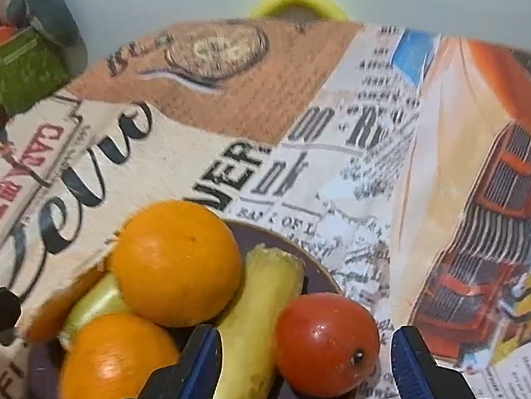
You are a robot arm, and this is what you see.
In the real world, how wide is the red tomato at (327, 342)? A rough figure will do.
5 cm
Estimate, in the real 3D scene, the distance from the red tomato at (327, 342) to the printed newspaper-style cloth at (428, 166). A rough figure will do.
19 cm
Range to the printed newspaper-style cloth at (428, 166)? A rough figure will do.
29 cm
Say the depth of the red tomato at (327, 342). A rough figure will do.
16 cm
